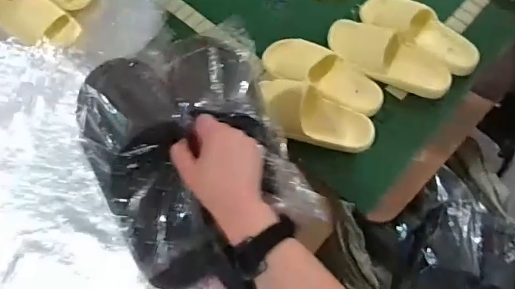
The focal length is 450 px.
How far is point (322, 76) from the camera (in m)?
0.862
